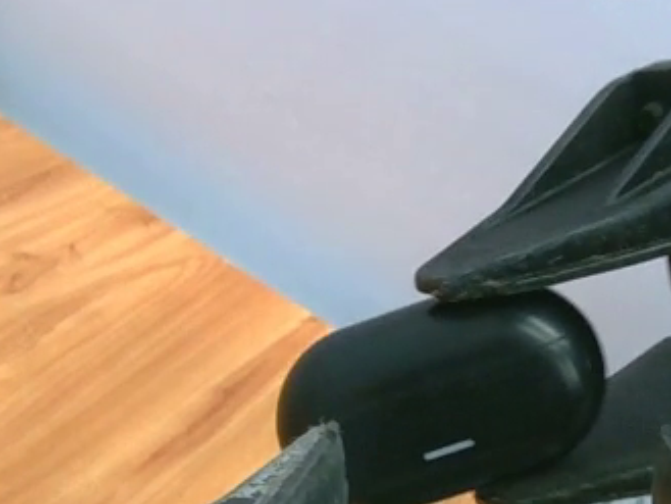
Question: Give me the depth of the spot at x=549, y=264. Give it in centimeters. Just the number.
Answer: 15.8

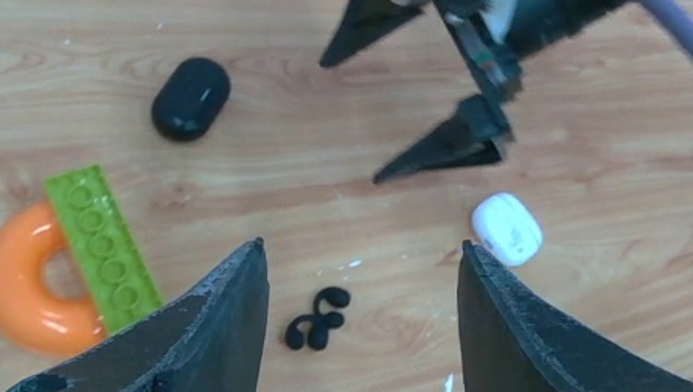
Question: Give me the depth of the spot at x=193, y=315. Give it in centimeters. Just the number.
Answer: 10.2

